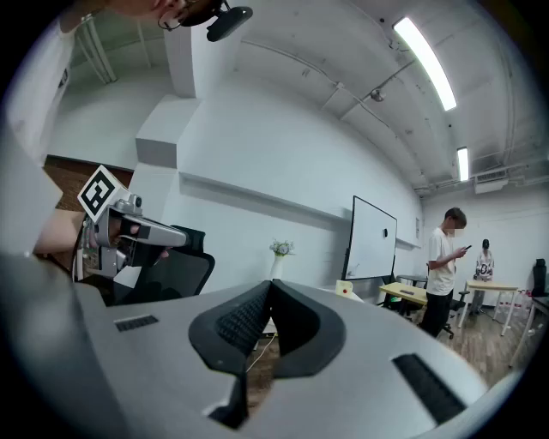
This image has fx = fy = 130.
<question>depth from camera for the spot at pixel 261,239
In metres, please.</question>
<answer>1.25 metres</answer>
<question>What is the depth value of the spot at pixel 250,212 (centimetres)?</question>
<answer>123 centimetres</answer>
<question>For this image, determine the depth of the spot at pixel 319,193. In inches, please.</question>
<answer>54 inches</answer>
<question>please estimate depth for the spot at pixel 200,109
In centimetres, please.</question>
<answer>88 centimetres</answer>
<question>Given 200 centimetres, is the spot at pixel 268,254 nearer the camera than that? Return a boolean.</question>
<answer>True</answer>
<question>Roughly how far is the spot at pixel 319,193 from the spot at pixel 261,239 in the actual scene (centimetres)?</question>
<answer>79 centimetres</answer>
